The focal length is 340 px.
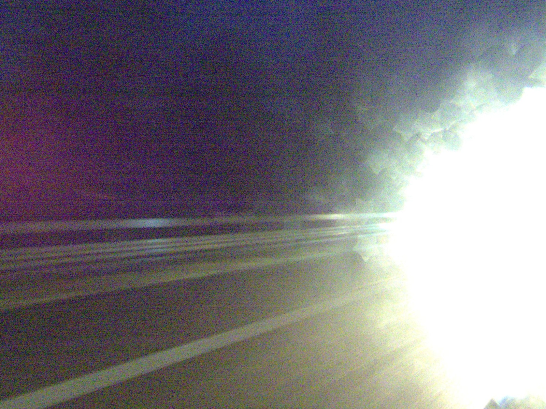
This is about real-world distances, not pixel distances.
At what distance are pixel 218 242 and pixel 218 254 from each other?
0.66m

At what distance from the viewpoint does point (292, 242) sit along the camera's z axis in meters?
10.3

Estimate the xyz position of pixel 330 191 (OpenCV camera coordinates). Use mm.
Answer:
(2954, -628, 17656)

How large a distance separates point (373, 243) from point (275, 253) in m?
4.76

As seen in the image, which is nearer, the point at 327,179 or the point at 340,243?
the point at 340,243

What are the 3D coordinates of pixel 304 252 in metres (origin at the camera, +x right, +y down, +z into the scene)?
(0.87, 1.30, 9.52)

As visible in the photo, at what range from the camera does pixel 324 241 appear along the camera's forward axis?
12.1 meters

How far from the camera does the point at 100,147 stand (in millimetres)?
12813

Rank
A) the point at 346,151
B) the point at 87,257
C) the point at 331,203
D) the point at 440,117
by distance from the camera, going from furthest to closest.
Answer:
1. the point at 440,117
2. the point at 346,151
3. the point at 331,203
4. the point at 87,257

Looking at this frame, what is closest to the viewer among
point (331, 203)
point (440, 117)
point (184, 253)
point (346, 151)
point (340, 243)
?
point (184, 253)

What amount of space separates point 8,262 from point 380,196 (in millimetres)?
20539

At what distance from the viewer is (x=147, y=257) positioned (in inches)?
324

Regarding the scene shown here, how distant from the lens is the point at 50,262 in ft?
18.0

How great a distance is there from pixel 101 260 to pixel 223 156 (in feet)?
25.6

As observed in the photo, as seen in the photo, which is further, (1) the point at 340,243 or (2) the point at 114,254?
(1) the point at 340,243

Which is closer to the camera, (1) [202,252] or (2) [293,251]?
(1) [202,252]

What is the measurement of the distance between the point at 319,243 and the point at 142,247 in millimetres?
6467

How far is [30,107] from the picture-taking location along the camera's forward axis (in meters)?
9.28

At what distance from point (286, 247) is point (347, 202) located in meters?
9.39

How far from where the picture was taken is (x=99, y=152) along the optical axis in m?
13.2

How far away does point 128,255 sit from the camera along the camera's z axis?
6.46 meters

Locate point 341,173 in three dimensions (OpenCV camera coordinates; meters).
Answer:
(4.32, -1.86, 21.53)

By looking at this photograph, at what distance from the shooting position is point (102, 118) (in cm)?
1171
